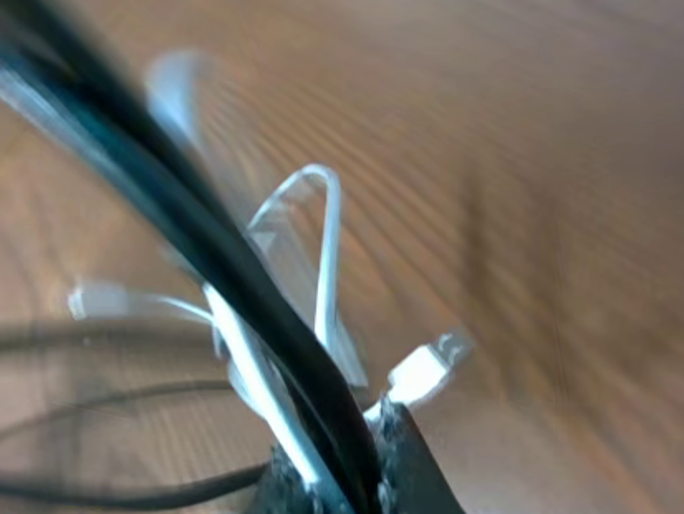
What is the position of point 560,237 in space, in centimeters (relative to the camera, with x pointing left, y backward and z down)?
(-11.4, -28.1, -1.0)

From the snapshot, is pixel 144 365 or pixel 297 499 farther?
pixel 144 365

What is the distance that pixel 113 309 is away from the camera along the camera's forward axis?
0.464 meters

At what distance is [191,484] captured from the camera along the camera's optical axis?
0.332 m

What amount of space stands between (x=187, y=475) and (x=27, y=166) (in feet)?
1.856

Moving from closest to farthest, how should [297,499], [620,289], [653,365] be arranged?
[297,499] < [653,365] < [620,289]

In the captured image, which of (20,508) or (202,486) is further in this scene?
(20,508)

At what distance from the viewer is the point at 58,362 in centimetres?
47.2

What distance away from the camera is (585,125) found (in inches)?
11.95

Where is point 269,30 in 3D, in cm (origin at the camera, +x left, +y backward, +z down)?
(7.3, -54.1, -22.5)

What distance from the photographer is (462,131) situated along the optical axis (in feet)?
1.143

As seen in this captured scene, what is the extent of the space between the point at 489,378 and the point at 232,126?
338 millimetres

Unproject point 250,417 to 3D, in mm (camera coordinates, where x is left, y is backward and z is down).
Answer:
(57, -332, 100)

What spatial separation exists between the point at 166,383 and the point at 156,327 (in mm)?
54

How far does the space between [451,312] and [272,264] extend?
14.5 cm

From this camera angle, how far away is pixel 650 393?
0.227 meters

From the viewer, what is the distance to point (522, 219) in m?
0.297

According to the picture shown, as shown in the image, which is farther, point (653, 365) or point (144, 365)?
point (144, 365)

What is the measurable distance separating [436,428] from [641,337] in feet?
0.341

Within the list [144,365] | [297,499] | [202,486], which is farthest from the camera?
[144,365]

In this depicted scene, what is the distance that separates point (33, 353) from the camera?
50.0 centimetres

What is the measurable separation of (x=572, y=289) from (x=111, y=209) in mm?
451

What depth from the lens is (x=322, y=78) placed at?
45.6cm
